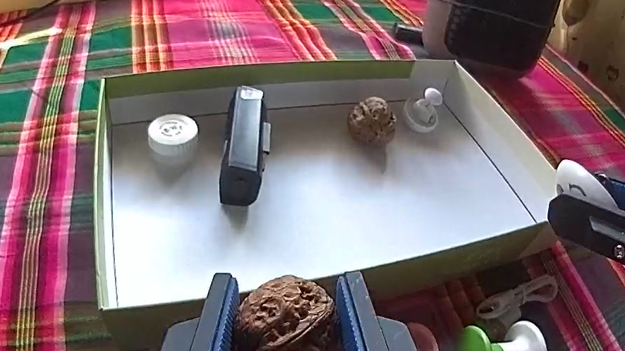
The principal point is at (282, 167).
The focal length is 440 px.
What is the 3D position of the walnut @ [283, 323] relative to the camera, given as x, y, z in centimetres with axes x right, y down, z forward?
[0.0, 3.7, 10.2]
